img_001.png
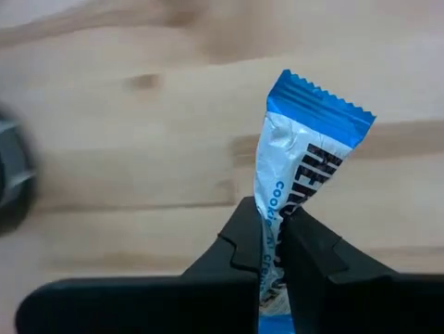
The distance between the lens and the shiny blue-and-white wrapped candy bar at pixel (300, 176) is 3.5 inches.
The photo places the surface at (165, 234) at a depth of 8.2 inches.
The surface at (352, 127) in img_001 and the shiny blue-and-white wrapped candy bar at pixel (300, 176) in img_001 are 0.8 inches apart.
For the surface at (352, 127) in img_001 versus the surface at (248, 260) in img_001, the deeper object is the surface at (352, 127) in img_001.
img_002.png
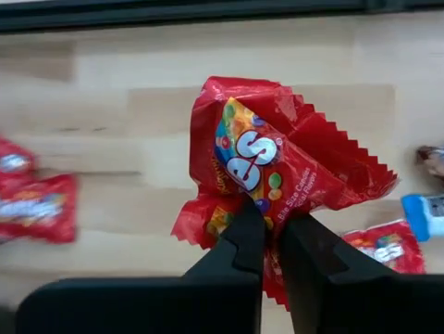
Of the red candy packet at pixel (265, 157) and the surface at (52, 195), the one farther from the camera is the surface at (52, 195).
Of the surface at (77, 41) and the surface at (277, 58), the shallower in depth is the surface at (277, 58).
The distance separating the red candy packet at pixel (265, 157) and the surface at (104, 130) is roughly 8.9 inches.
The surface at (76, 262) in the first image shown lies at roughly 9.2 inches from the camera.
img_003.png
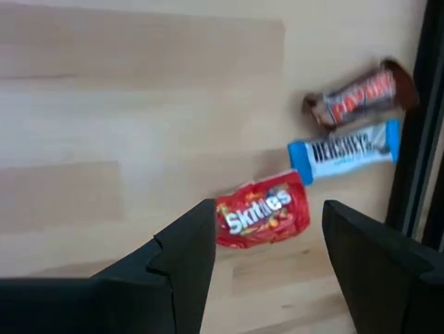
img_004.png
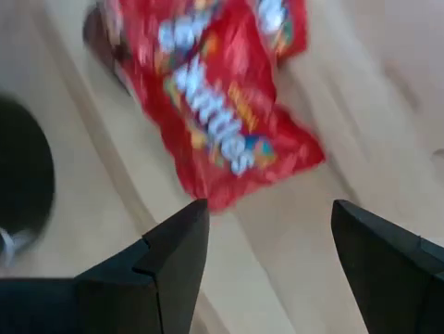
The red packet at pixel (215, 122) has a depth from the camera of 5.0 inches.
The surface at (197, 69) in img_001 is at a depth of 7.3 inches.
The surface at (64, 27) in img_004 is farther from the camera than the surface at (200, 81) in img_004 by 2.1 inches.
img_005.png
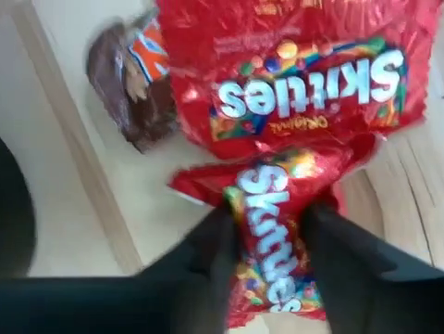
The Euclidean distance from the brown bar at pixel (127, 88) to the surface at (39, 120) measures 2.2 inches.
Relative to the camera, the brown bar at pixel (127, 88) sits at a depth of 3.6 inches.
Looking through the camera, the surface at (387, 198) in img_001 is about 6.5 inches away.
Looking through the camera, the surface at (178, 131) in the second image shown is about 10.4 inches away.
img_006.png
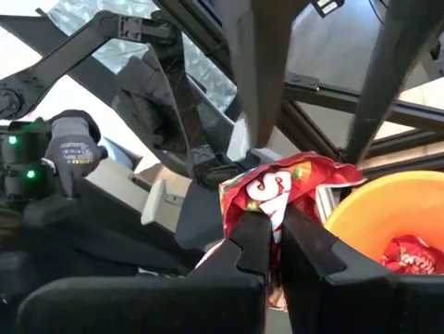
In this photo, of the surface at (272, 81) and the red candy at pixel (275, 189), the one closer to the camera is the red candy at pixel (275, 189).
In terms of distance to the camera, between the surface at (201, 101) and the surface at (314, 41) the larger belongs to the surface at (314, 41).
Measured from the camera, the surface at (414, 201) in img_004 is 4.7 inches away.
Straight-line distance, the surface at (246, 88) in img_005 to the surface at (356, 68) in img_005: 1.2 inches.
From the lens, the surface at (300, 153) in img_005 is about 3.2 inches away.
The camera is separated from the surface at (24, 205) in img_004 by 6.8 inches.
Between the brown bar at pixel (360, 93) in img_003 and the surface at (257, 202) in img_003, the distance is 4.2 inches.
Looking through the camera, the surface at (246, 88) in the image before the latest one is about 3.2 inches away.
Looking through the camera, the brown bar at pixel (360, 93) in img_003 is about 8.0 inches away.
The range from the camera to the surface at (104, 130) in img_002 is 11.2 inches.
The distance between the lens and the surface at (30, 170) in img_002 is 11.9 inches.
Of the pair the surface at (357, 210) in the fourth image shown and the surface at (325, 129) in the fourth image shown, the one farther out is the surface at (325, 129) in the fourth image shown.
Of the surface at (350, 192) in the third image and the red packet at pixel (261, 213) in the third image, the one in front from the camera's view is the red packet at pixel (261, 213) in the third image.
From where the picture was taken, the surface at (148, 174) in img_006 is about 142.2 inches away.
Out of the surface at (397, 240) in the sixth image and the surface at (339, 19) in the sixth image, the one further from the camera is the surface at (339, 19) in the sixth image.
